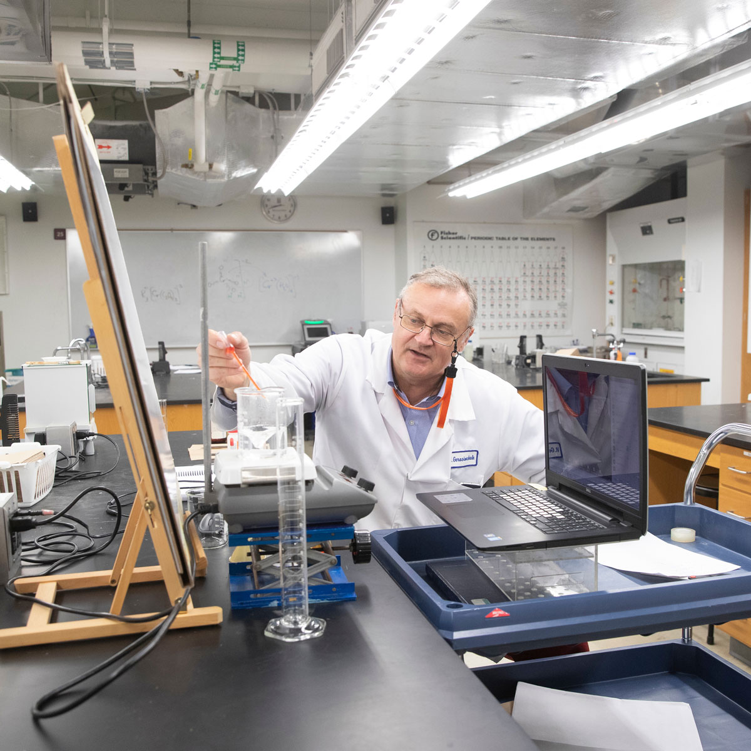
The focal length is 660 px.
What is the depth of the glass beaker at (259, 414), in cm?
108.4
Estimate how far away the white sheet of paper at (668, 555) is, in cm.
121.2
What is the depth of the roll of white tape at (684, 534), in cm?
133.0
